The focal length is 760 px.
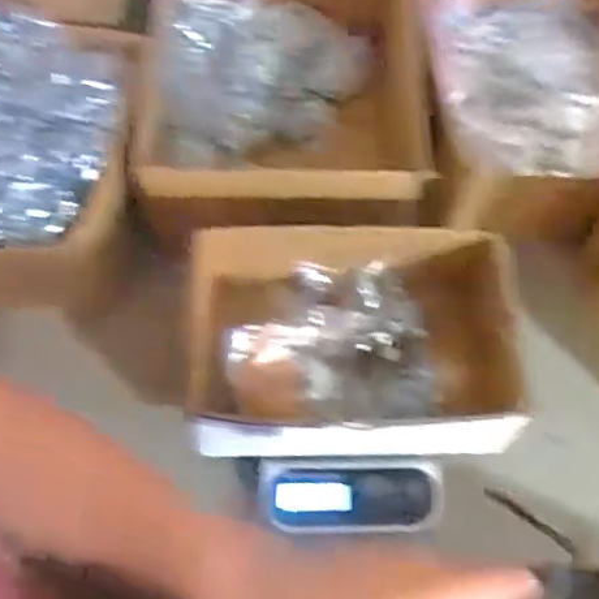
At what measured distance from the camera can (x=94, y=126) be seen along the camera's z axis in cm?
64.4

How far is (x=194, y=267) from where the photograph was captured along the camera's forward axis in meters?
0.629

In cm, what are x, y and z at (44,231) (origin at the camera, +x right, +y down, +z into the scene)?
(-21.0, -5.7, 62.8)

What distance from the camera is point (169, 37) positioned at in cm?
76.7

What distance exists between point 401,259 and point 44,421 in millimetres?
322

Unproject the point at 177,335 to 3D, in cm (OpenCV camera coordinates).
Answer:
(-10.4, 3.1, 64.8)

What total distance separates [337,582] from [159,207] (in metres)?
0.386

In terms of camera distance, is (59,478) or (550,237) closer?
(59,478)

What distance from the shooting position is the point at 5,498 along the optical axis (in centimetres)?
39.4

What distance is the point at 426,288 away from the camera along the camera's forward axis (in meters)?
0.637

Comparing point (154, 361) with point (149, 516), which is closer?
point (149, 516)

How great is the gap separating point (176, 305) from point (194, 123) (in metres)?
0.228

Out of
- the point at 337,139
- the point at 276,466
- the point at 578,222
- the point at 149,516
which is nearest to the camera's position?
the point at 149,516

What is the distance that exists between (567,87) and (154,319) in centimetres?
49.9

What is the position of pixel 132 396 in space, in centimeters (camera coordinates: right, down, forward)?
(-14.6, 8.5, 66.4)

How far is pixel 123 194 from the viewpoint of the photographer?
0.646 metres

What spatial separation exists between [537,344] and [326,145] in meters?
0.309

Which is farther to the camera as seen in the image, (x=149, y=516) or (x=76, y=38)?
(x=76, y=38)

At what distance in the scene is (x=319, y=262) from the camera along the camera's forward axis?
2.126 ft

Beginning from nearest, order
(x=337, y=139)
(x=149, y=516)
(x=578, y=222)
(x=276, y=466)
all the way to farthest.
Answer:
(x=149, y=516), (x=276, y=466), (x=578, y=222), (x=337, y=139)

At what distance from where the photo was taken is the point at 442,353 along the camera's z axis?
25.12 inches

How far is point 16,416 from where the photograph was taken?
432 mm
